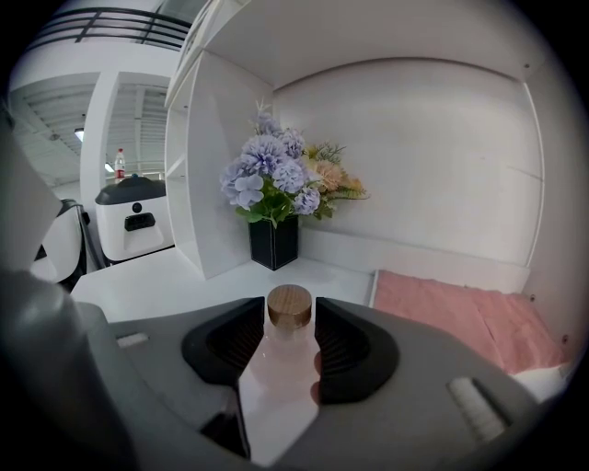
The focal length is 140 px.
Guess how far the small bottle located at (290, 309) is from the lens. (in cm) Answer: Approximately 8.3 cm.
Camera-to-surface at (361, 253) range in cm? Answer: Approximately 28.3 cm.
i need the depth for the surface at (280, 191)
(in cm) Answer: Approximately 18.8 cm.
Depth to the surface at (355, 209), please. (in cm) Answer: Approximately 28.5 cm.
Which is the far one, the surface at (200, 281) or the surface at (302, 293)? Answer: The surface at (200, 281).
